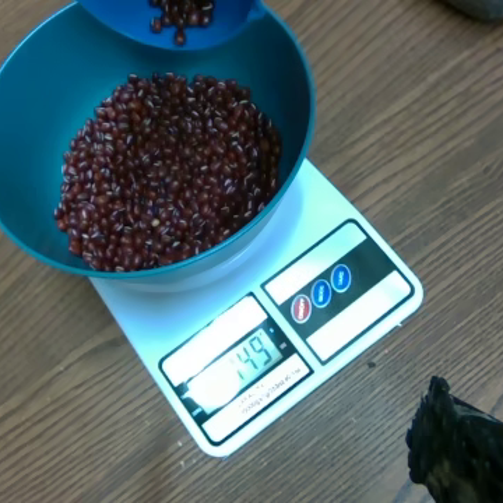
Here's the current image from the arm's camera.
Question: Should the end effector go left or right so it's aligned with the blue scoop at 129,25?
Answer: Left.

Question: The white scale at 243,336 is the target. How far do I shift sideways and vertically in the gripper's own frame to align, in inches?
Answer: 0.8 in right, then 3.2 in down.

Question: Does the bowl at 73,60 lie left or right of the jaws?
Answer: Left.

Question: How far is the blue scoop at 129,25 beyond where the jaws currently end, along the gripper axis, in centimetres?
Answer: ~21.6 cm.

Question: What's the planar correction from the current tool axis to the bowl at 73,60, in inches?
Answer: 3.1 in left, then 2.2 in up.

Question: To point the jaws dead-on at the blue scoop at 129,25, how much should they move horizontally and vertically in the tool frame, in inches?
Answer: 1.7 in left, then 3.0 in up.

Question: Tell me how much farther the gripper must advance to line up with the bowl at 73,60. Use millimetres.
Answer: ~215 mm.

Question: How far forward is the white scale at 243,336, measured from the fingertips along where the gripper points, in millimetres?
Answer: ~138 mm.

